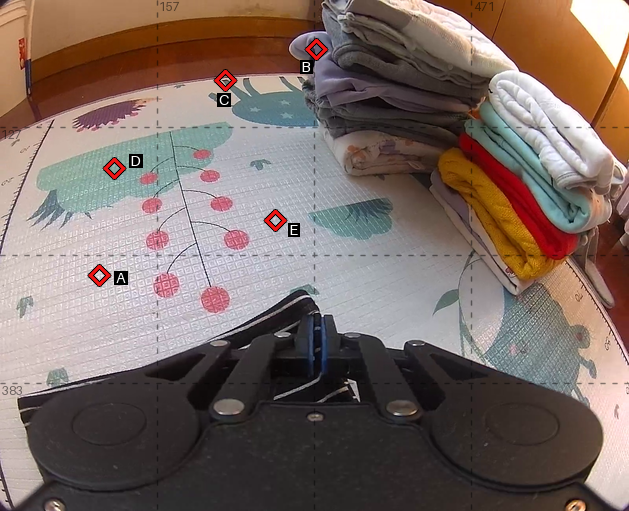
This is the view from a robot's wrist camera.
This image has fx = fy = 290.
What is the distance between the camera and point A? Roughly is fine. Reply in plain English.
Maybe 0.21 meters.
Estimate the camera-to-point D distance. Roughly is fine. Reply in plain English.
Around 0.31 meters.
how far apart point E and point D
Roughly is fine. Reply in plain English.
Estimated: 0.23 meters.
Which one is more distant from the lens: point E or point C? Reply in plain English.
The farther one is point C.
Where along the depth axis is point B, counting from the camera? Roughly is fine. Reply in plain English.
Around 0.28 meters.
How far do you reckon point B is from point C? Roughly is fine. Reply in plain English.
Best guess: 0.36 meters.
